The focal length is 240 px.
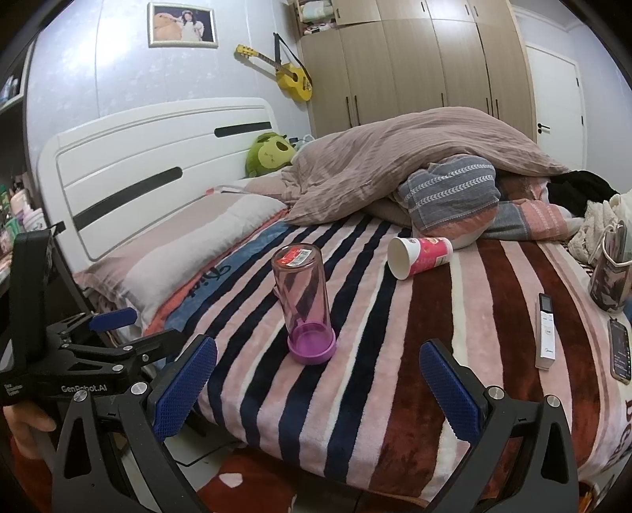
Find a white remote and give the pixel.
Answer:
(546, 332)

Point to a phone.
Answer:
(619,351)

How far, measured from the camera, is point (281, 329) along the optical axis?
1.283 feet

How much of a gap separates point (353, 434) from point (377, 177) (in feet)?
1.994

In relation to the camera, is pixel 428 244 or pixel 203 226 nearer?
pixel 428 244

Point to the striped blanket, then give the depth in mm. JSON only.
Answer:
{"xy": [394, 375], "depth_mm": 283}

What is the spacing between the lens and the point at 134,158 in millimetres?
675

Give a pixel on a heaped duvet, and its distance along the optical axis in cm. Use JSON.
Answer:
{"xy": [414, 158], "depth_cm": 55.4}

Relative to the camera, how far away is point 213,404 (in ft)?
1.054

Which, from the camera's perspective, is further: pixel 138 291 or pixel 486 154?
pixel 486 154

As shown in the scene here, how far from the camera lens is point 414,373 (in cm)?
27.6

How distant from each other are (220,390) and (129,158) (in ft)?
2.962

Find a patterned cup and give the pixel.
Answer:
[608,276]

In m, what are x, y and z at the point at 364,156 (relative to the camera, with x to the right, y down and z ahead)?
(0.152, -0.346, 0.683)

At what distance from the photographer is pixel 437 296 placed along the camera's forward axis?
0.382 meters

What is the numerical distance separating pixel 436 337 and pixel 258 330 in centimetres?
28.3

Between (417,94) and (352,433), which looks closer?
(352,433)

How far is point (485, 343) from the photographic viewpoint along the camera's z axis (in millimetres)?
278

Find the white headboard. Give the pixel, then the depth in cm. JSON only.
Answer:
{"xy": [158, 166], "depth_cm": 78.2}

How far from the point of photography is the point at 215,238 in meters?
0.601

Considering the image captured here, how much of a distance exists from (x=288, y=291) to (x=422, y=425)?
228 millimetres

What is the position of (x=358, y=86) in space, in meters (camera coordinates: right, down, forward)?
(0.388, -1.625, 1.687)

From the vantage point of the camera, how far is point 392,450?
0.213 m
